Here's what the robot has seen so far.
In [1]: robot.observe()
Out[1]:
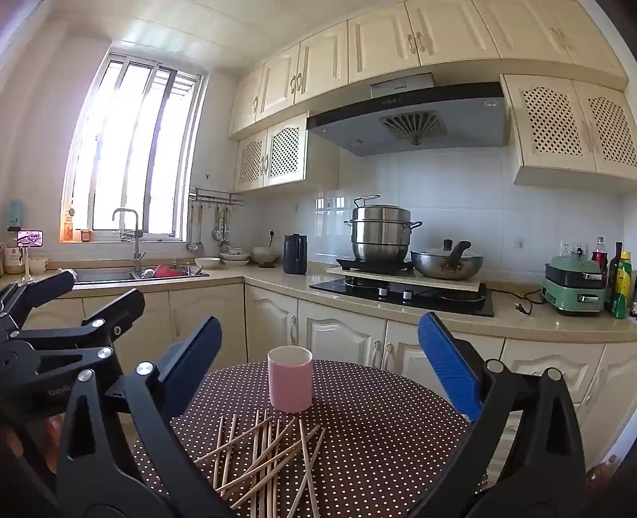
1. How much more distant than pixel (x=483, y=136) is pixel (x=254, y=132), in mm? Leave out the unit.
765
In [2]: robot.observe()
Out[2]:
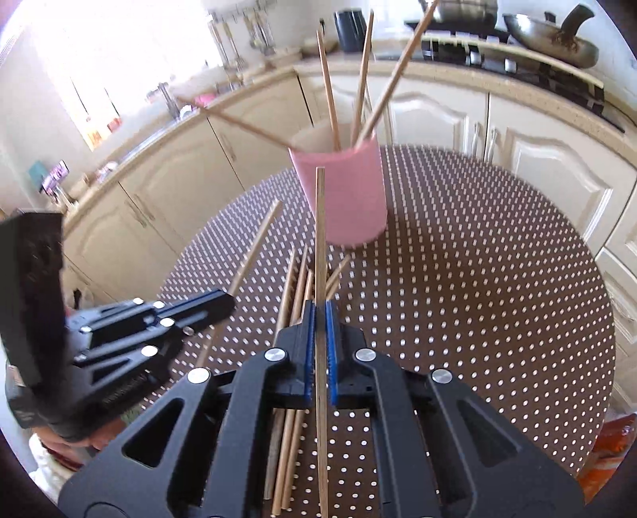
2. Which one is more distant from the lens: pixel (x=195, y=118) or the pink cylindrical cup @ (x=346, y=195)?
pixel (x=195, y=118)
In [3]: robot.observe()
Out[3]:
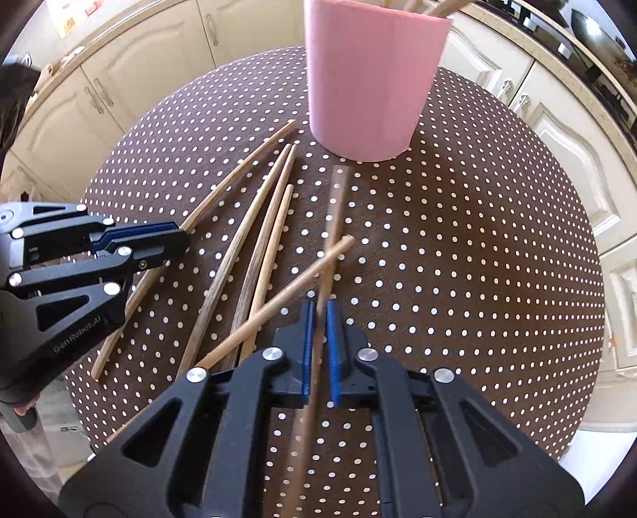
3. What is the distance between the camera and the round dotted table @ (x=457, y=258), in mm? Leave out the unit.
146
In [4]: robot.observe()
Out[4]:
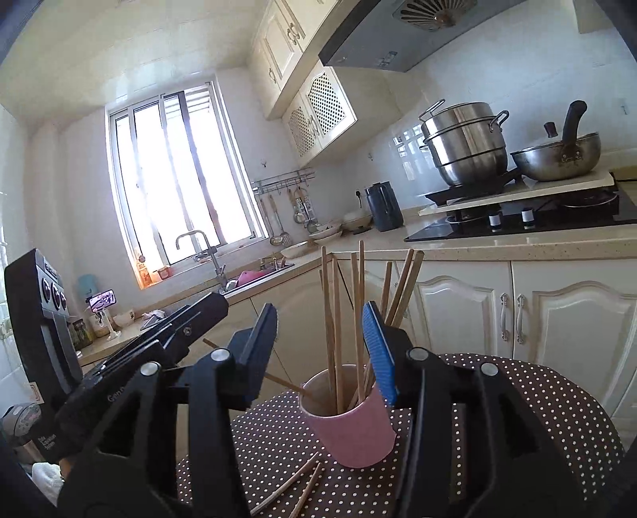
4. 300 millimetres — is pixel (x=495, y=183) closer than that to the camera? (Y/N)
N.
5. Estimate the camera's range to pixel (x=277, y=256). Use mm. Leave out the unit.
1555
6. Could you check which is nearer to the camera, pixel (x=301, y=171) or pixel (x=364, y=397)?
pixel (x=364, y=397)
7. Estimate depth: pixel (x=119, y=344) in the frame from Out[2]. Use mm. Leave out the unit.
83
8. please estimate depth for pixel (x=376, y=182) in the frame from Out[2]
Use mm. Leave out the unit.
216
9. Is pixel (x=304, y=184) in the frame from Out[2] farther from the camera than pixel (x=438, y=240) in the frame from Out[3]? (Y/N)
Y.
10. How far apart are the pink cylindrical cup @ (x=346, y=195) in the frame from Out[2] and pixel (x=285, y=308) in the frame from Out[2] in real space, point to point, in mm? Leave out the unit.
119
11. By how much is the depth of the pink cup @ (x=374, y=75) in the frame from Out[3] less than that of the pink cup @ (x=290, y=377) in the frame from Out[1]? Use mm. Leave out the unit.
278
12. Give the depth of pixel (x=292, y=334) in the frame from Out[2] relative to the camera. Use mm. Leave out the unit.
93
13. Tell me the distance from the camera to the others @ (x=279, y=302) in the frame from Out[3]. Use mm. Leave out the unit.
129
